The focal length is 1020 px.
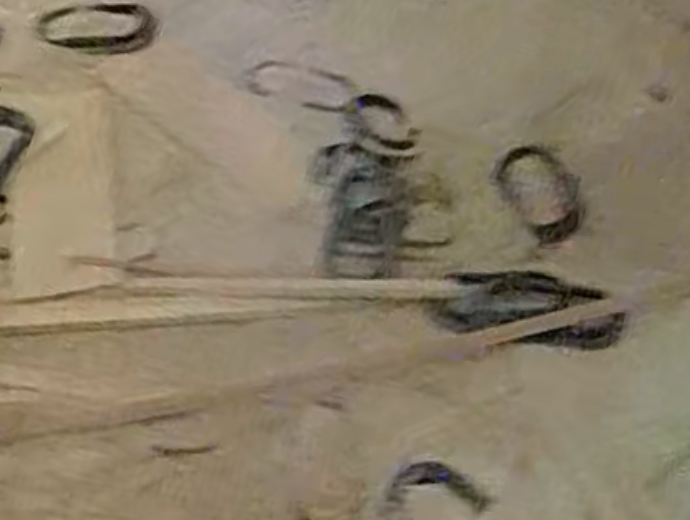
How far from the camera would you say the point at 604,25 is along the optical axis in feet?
2.876

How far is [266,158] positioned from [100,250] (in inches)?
5.88

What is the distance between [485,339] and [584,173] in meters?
0.221

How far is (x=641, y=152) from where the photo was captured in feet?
2.689

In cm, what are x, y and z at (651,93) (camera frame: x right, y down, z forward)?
(25.9, -14.1, 83.9)

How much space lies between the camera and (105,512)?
604mm

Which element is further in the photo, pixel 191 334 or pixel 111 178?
pixel 111 178

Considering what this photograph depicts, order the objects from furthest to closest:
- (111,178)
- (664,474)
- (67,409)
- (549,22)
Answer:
1. (549,22)
2. (111,178)
3. (67,409)
4. (664,474)

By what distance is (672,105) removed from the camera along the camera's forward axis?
0.829 metres

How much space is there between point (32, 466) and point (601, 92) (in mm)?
531

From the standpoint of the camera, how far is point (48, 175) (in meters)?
0.799

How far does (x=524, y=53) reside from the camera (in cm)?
88.6

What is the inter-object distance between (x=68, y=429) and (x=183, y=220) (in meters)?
0.192

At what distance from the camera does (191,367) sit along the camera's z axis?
0.675m

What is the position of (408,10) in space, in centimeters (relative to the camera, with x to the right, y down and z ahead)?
(5.8, -22.6, 92.1)

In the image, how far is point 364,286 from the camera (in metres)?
0.710

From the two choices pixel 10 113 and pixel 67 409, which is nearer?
pixel 67 409

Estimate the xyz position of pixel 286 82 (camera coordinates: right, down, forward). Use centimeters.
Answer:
(-4.9, -15.1, 87.4)

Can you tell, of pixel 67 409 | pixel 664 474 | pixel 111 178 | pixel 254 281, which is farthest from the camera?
pixel 111 178

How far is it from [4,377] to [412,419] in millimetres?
257

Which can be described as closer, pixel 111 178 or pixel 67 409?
pixel 67 409

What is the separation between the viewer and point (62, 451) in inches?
24.86

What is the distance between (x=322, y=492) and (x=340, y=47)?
17.28 inches
